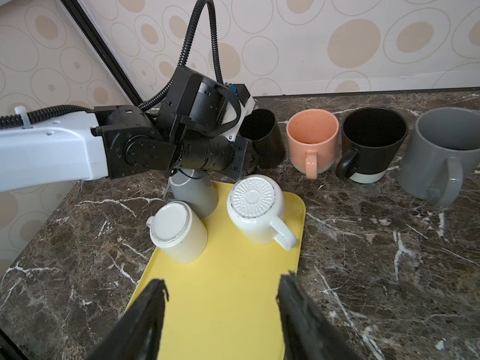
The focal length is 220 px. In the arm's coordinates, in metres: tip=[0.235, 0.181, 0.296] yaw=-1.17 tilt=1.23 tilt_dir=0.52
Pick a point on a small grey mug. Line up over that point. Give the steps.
Small grey mug: at (194, 193)
Spot straight below the gripper: (288, 347)
Gap right in the picture: about -0.120 m
Gap up in the picture: about 0.212 m
Picture right, in the arm's axes = (cos(yaw), sin(yaw)) = (cos(-1.17), sin(-1.17)) = (0.390, -0.921)
Picture up, in the arm's axes = (-sin(yaw), cos(yaw)) = (0.921, 0.390)
Move = gap right * picture right + gap up * picture up = -0.120 * (0.390, -0.921) + 0.212 * (0.921, 0.390) = (0.148, 0.193) m
Target = tip + move = (0.235, 0.181) + (0.148, 0.193) = (0.383, 0.374) m
Distance to move = sqrt(0.148^2 + 0.193^2) = 0.243 m
Lined up to begin with (within 0.02 m)? 0.243 >= 0.02, so no
